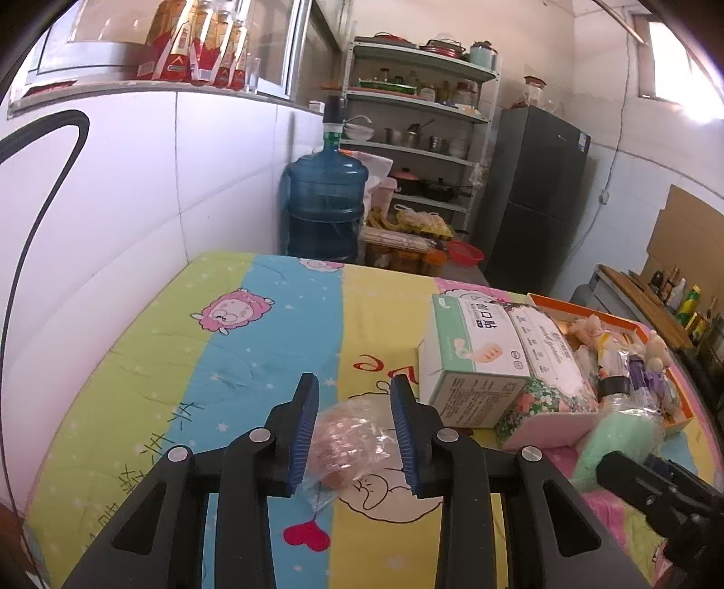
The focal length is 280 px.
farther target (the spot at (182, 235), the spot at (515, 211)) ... The spot at (515, 211)
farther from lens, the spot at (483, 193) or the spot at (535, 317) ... The spot at (483, 193)
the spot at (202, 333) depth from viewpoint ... 253 millimetres
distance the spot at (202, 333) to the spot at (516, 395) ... 286 millimetres
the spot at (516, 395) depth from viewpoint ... 170 millimetres
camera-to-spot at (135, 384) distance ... 186 millimetres
